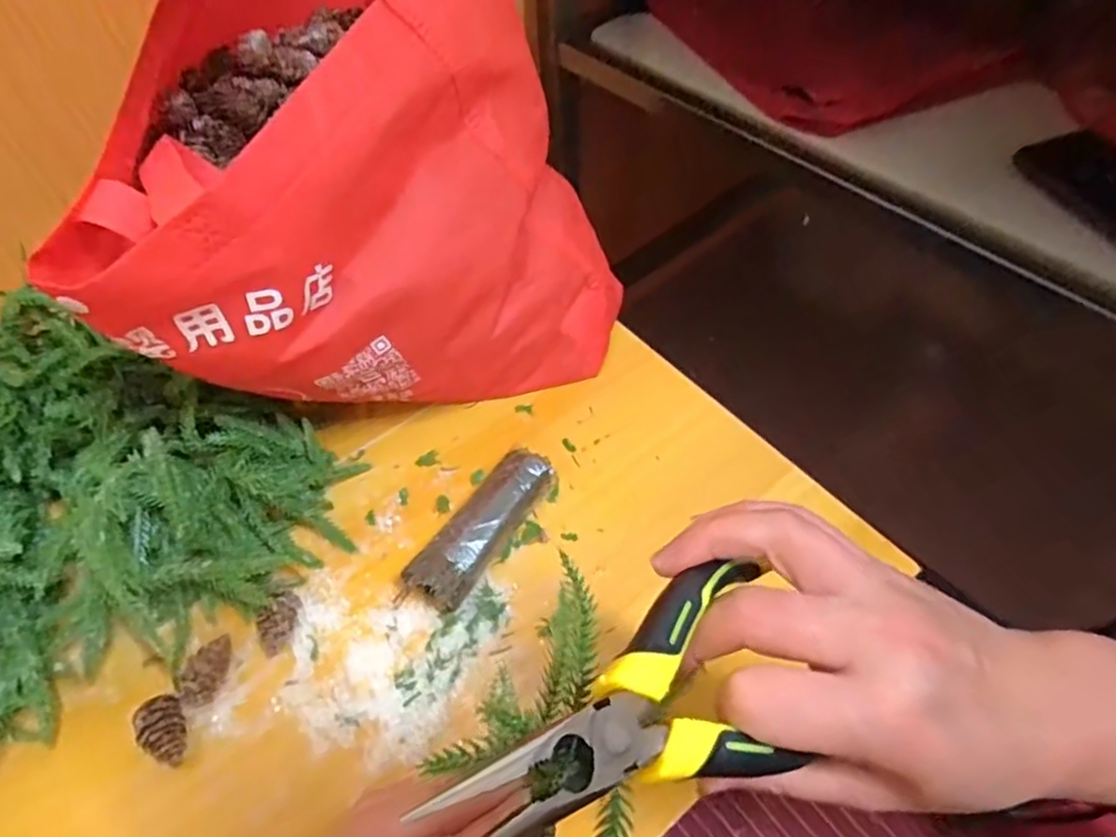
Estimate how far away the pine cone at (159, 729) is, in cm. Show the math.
Edge pixels: (167, 693), (167, 765)
True span ≈ 3.8 cm
Apparent span = 765 − 693 = 72 px
Focal length ≈ 670 px
Depth = focal length × true span ÷ apparent span = 670 × 3.8 ÷ 72 = 35.4 cm
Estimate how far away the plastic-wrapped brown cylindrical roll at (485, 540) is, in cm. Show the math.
Edge pixels: (537, 453), (425, 596)
True span ≈ 11.1 cm
Apparent span = √((537 − 425)² + (596 − 453)²) = 182 px
Depth = focal length × true span ÷ apparent span = 670 × 11.1 ÷ 182 = 40.9 cm
